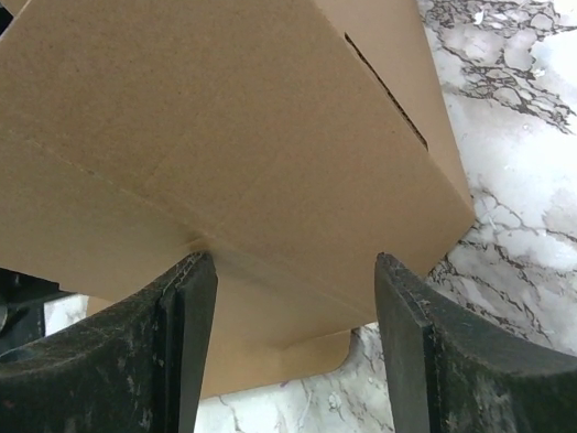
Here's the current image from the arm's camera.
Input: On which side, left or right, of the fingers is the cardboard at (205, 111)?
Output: Left.
